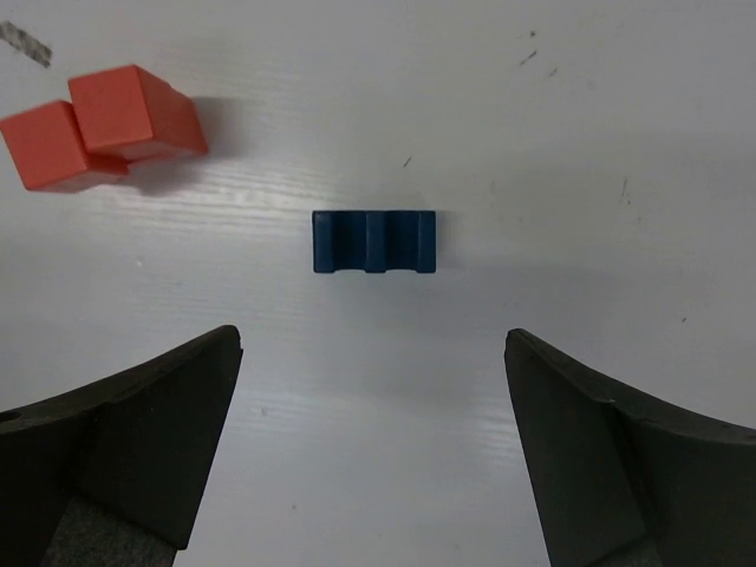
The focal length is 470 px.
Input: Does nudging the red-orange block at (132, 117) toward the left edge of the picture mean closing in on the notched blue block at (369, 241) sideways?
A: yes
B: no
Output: B
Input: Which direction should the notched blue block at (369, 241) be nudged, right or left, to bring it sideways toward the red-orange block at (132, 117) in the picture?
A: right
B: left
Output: B
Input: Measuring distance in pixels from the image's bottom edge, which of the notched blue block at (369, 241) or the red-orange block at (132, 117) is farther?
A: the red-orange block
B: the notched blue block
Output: A
